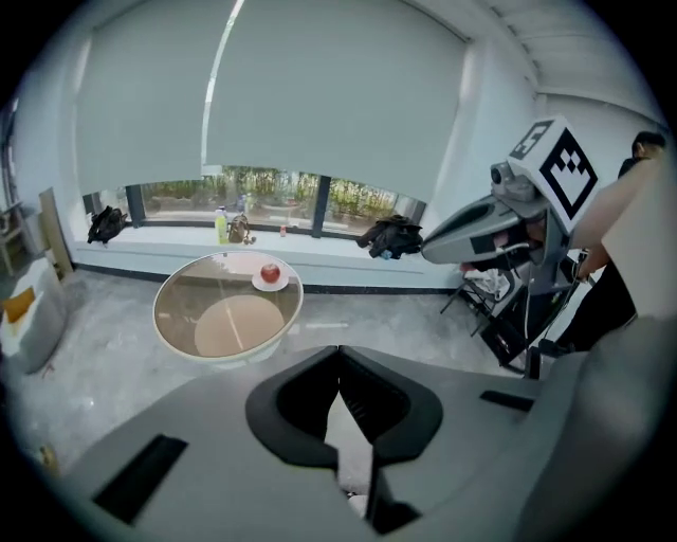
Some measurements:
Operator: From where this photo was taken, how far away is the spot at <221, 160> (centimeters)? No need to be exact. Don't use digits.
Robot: eighty centimetres
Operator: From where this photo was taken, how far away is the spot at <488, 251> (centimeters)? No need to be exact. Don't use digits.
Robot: twelve centimetres
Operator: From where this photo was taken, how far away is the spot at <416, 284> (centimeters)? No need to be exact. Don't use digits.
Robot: one hundred fifty-seven centimetres
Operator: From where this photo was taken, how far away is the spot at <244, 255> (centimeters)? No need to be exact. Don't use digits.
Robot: eighty-two centimetres
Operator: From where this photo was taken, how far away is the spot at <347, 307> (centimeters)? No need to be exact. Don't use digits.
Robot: one hundred thirty-one centimetres
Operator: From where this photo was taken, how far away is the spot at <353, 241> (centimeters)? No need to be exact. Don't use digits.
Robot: one hundred forty-two centimetres
